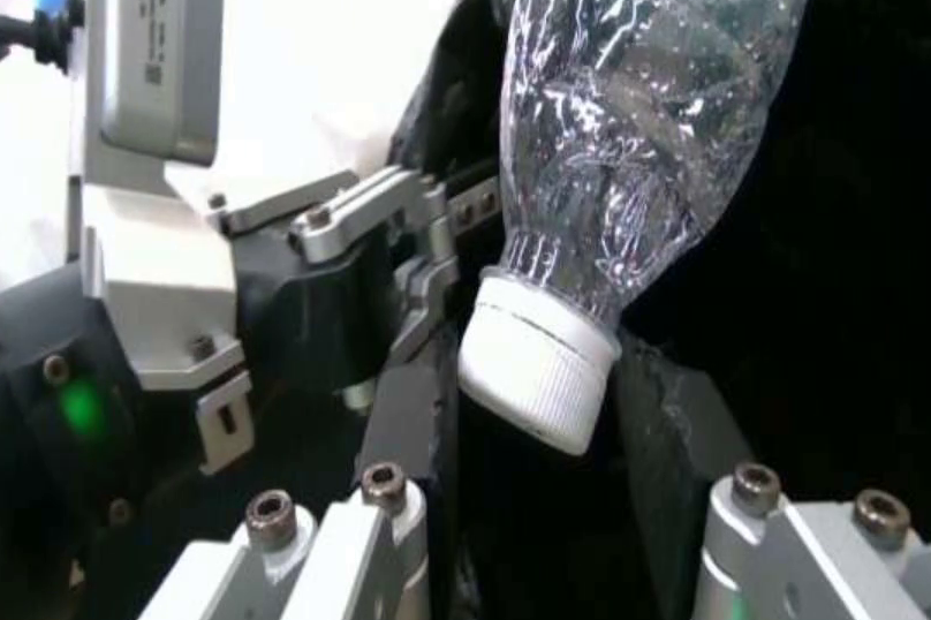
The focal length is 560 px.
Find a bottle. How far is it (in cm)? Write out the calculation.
Pixel: (643, 72)
Edge pixels: (501, 150), (722, 212)
Size in the image = sqrt((722 - 501)**2 + (212 - 150)**2) = 230 px
Actual size ~ 5.1 cm
Depth = focal length * actual size / size in the image = 560 * 5.1 / 230 = 12.4 cm
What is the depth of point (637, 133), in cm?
11.7
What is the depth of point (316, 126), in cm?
43.0
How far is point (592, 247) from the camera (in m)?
0.119
